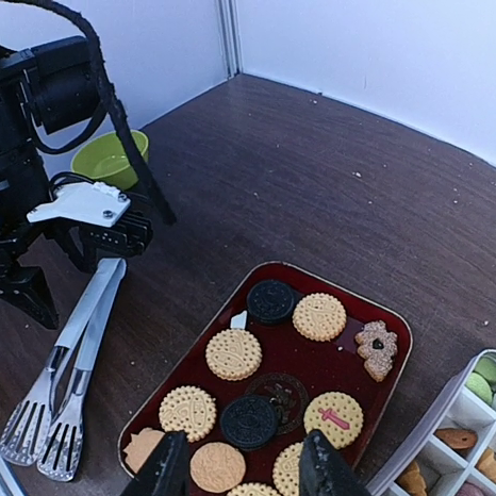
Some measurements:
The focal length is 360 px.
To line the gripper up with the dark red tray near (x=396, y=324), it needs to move 0.142 meters right.
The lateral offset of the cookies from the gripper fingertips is 0.006 meters left.
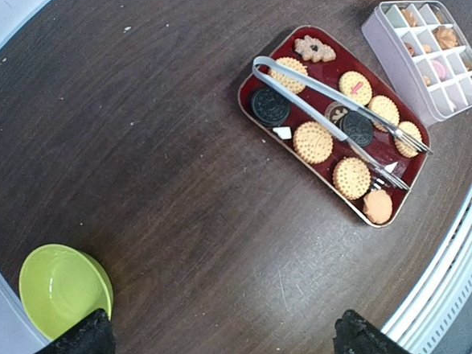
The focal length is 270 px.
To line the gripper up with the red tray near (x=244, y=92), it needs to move 0.021 meters right.
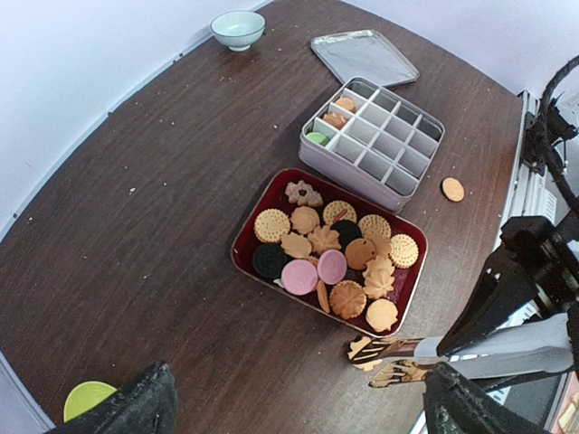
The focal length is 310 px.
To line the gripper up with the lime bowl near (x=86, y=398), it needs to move 0.267 meters left.
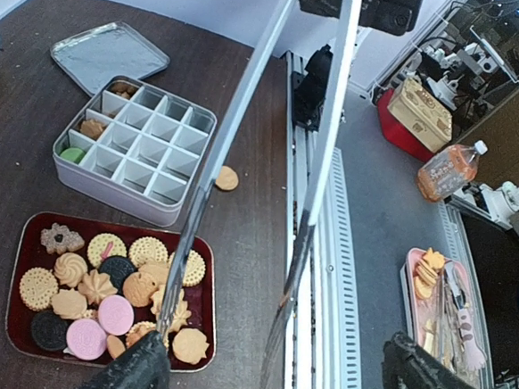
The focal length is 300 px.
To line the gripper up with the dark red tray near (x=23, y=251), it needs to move 0.289 meters left.
